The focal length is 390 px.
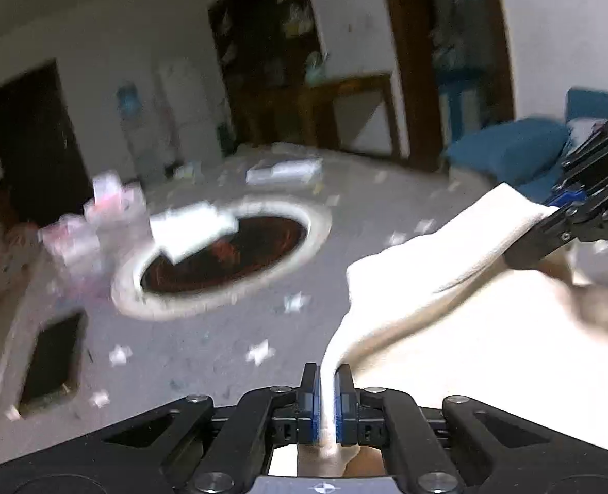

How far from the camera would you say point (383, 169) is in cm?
about 65.3 centimeters
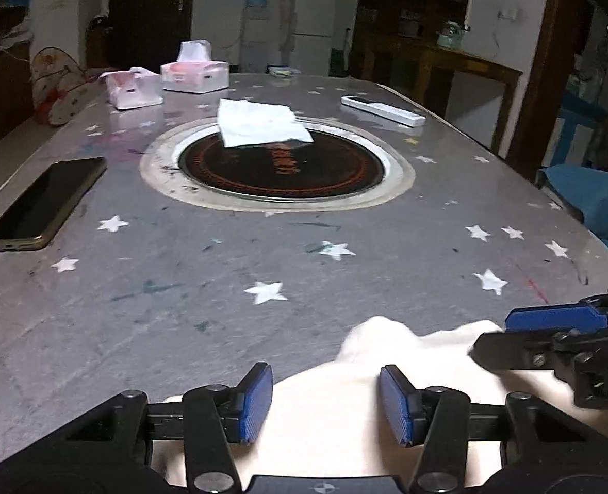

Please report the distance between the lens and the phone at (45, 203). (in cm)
about 28.9 centimeters
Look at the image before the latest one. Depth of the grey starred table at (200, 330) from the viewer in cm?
about 33.6 centimeters
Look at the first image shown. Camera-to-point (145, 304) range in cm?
about 40.7 centimeters
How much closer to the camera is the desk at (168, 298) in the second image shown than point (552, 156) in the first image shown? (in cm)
106.2 centimeters
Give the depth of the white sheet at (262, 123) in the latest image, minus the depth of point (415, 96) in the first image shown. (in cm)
-183.2 centimeters
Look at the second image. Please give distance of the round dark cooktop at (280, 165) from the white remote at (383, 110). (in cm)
about 29.9 centimeters
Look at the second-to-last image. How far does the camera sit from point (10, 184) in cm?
about 346.4 centimeters
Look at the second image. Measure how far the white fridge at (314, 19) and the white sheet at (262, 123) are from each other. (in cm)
about 409.1 centimeters
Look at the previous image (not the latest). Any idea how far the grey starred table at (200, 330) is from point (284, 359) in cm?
about 10.0 centimeters
